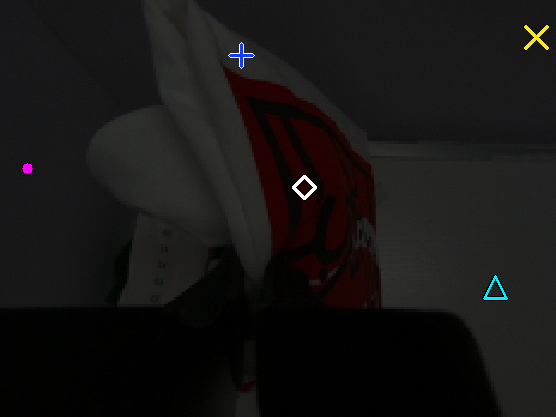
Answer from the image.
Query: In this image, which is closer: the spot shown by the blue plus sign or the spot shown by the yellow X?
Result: spot shown by the blue plus sign
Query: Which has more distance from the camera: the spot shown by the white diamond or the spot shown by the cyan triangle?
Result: spot shown by the cyan triangle
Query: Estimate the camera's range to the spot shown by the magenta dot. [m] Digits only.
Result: 0.287
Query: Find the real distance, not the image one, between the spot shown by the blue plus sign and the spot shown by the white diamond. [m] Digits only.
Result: 0.054
